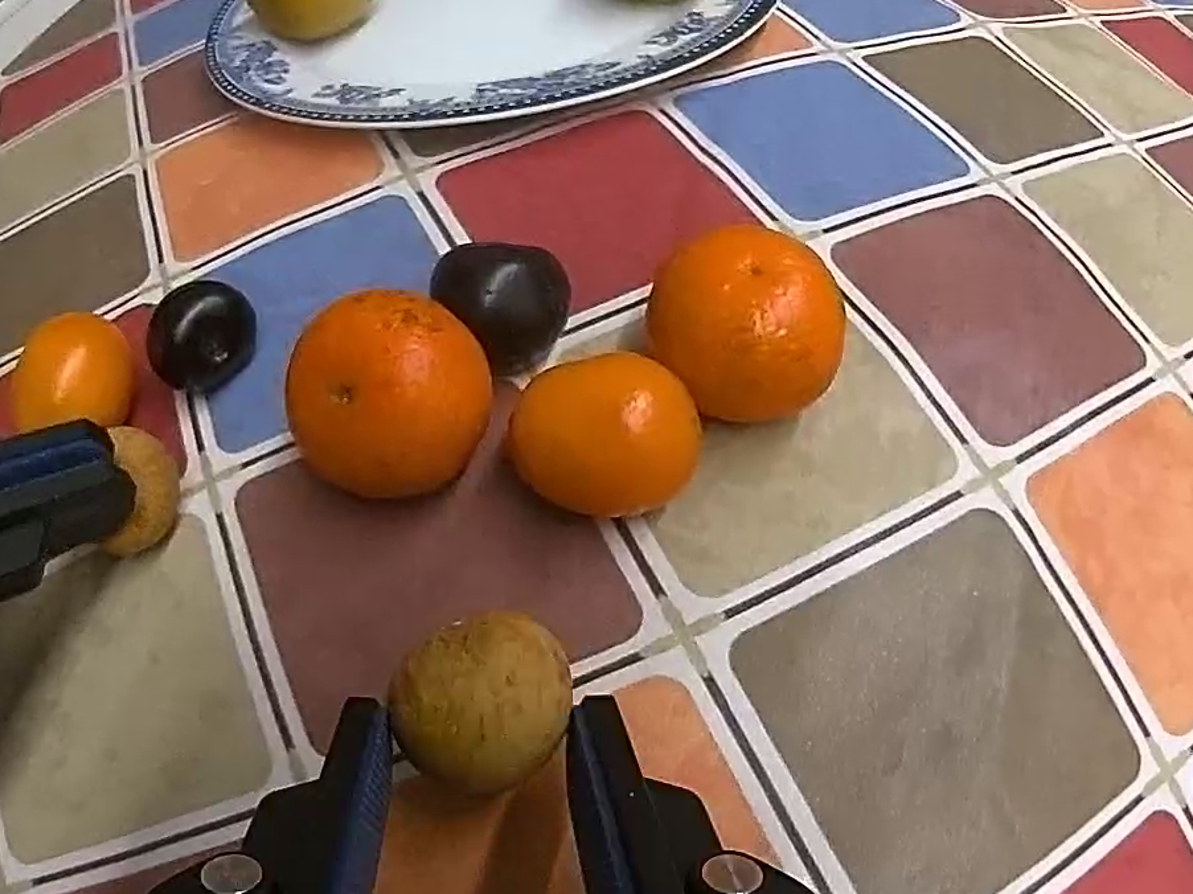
For a 5 cm opening, is the tangerine near (609, 430) narrow enough? True or false? -> true
Which of the plate near (491, 17) and the orange near (388, 388) is the camera farther from? -> plate
Width of the orange near (388, 388) please. Measure in cm. Leave out the unit. -> 4.0
From where this photo was taken, how far away is the tangerine near (609, 430) in cm? Leave out the unit. -> 14.2
